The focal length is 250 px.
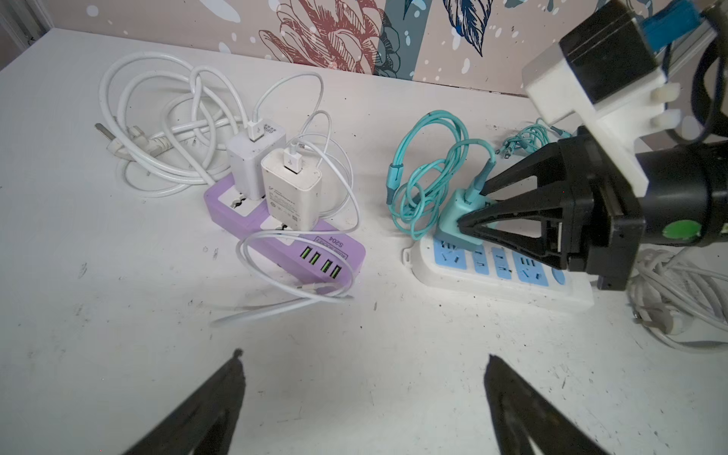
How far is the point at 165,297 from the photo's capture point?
8.39 inches

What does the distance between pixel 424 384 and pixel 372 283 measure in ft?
0.303

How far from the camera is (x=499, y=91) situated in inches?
23.81

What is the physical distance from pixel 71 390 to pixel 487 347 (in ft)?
1.064

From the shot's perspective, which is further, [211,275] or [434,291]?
[434,291]

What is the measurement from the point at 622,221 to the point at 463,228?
0.098 m

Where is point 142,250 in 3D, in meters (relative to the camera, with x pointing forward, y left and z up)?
(0.230, 0.198, -0.024)

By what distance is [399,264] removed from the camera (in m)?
0.276

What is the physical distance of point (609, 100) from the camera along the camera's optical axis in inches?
5.05

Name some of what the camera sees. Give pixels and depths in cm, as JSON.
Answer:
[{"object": "purple power strip", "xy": [316, 251], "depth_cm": 22.9}, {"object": "white table", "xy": [117, 316], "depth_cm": 19.9}, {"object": "small boxy teal plug", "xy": [449, 220], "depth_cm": 22.5}]

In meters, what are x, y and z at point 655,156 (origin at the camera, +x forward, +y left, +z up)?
(0.158, -0.182, 0.038)

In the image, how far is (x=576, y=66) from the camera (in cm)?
12.5

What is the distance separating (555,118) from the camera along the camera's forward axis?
14.2cm

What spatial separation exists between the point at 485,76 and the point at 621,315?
0.496 meters

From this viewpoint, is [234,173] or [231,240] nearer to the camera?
[234,173]

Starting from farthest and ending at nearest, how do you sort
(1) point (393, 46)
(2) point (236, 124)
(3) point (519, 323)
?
(1) point (393, 46) → (2) point (236, 124) → (3) point (519, 323)

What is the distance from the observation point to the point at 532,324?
26.7 cm

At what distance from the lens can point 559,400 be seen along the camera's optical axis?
0.231 meters
